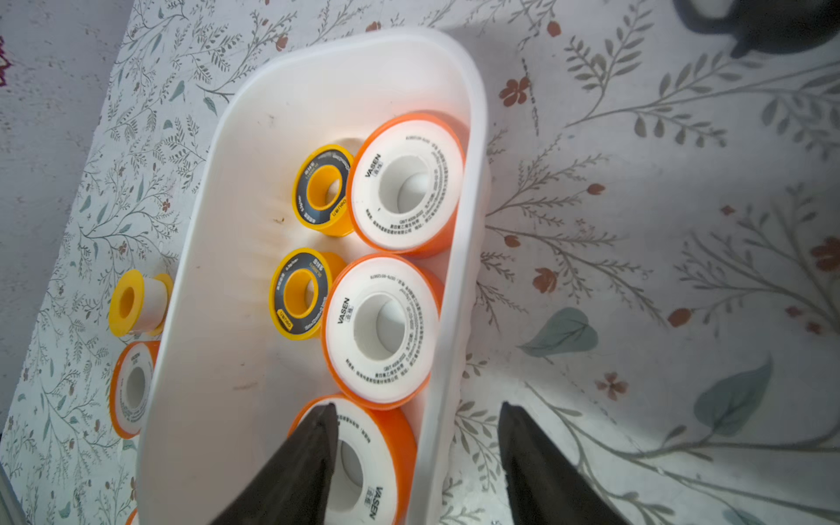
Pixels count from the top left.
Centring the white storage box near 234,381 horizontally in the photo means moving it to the right.
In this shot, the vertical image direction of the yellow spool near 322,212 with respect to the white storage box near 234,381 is up.
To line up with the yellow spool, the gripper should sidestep left.
